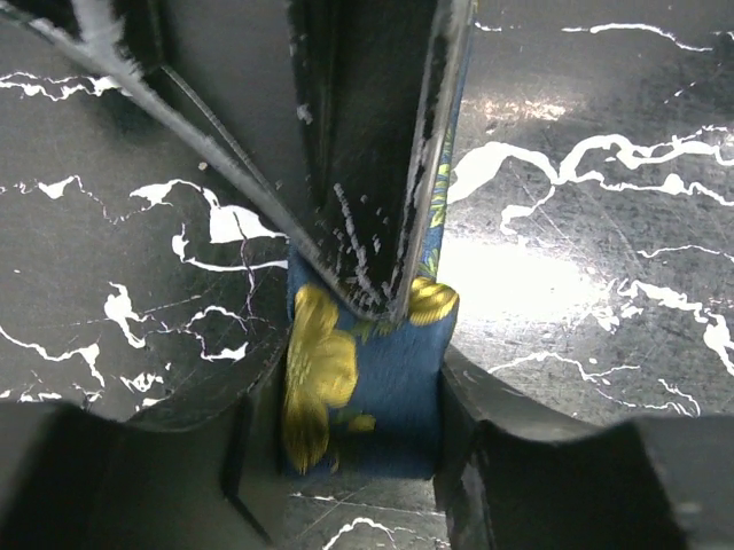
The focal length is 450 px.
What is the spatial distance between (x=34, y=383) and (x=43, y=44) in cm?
11.7

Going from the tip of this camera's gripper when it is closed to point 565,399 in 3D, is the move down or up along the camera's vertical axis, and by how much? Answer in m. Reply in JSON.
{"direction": "down", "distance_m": 0.023}

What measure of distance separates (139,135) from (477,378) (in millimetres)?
137

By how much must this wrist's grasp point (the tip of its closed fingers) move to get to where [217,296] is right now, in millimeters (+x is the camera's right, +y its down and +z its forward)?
(-50, -13, 4)

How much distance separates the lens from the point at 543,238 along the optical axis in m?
0.157

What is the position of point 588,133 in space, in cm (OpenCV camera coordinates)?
(7.8, -5.2, 15.8)

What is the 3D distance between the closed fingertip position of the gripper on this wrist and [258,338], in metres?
0.036

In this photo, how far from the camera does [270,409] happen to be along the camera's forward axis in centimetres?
11.3

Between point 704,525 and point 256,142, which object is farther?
point 256,142

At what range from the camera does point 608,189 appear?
0.158 m

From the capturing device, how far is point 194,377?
6.00 inches

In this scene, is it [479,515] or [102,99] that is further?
[102,99]

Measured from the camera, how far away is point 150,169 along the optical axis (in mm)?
153

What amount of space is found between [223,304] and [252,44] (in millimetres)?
96

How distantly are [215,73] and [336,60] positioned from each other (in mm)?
24

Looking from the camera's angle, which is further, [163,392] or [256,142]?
[163,392]

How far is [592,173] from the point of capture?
0.158 metres

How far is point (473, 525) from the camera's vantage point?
96mm

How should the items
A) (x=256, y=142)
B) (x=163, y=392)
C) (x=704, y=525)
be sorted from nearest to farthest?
(x=704, y=525)
(x=256, y=142)
(x=163, y=392)

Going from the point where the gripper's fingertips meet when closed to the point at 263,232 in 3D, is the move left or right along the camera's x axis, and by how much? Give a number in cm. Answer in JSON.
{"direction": "left", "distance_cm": 3.4}

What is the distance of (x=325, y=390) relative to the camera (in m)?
0.113

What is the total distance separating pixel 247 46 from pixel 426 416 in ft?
0.300

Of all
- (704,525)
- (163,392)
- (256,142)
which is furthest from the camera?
(163,392)

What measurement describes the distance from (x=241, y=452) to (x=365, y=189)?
0.189ft

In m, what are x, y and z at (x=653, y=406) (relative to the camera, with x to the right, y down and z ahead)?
(0.101, 0.045, 0.157)

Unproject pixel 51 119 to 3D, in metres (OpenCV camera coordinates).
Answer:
(-0.110, -0.055, 0.153)

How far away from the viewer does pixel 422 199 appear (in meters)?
0.086
